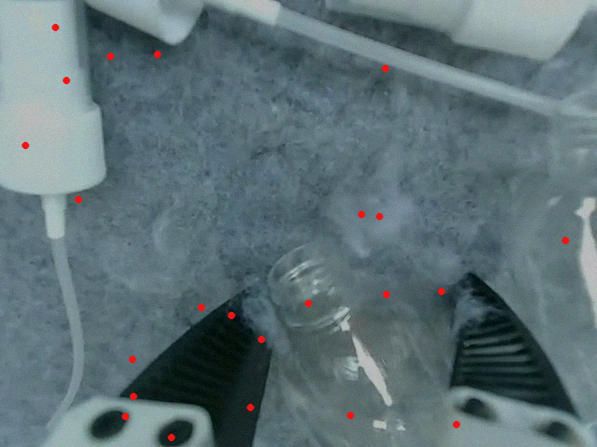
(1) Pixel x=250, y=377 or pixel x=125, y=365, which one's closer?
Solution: Between pixel x=125, y=365 and pixel x=250, y=377, the one that comes first in depth is pixel x=250, y=377.
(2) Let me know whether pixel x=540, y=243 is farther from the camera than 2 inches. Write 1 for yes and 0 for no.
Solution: 1
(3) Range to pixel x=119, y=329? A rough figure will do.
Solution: Looking through the camera, pixel x=119, y=329 is about 5 inches away.
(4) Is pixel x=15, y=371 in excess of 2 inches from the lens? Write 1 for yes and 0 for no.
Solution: 1
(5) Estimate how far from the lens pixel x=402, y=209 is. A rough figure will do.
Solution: The photo places pixel x=402, y=209 at a depth of 4 inches.
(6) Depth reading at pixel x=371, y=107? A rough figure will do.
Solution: Pixel x=371, y=107 appears at a camera distance of 4 inches.
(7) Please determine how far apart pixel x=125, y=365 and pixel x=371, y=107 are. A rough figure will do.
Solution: The estimated distance from pixel x=371, y=107 to pixel x=125, y=365 is 4 inches.
